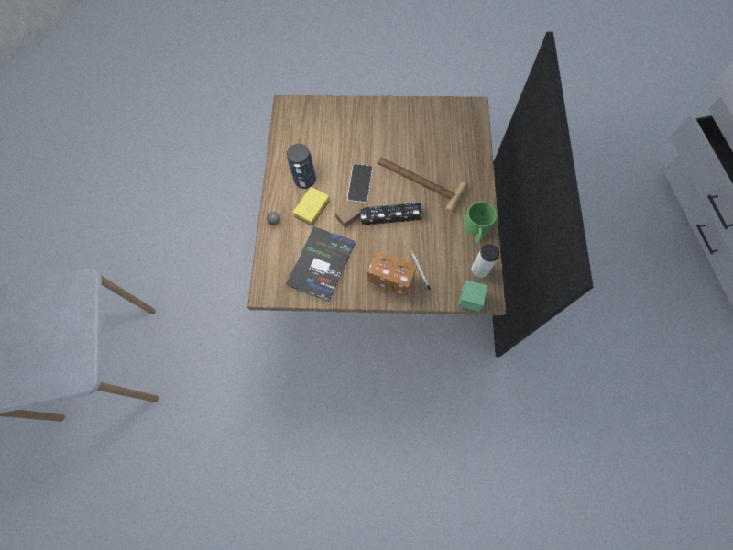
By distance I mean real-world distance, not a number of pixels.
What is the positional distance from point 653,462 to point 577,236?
1.174 meters

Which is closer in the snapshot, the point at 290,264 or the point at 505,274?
the point at 290,264

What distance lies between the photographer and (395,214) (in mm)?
1422

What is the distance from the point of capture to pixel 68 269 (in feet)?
6.855

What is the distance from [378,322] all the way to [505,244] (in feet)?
2.018

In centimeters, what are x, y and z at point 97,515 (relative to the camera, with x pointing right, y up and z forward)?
(-101.6, -90.9, 172.6)

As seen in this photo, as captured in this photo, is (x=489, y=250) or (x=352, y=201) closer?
(x=489, y=250)

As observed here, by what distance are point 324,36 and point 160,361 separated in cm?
192.7

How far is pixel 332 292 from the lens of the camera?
1358 millimetres

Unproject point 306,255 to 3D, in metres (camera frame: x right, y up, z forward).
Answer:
(-0.184, 0.060, 1.403)

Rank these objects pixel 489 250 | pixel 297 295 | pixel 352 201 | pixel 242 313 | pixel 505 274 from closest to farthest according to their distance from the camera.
pixel 489 250, pixel 297 295, pixel 352 201, pixel 505 274, pixel 242 313

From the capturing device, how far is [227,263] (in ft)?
6.835

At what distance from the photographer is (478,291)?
4.260 feet

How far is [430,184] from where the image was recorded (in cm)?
146.9

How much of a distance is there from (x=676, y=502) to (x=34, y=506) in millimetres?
2423

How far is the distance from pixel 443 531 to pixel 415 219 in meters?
1.152

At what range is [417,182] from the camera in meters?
1.487

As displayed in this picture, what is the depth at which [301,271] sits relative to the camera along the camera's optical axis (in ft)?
4.539

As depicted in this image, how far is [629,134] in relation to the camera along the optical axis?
7.509ft

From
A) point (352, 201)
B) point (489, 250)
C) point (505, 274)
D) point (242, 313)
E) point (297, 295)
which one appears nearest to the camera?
point (489, 250)

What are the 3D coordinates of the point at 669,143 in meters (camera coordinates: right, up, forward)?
(1.501, 0.652, 2.265)

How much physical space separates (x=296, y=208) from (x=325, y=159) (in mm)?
225
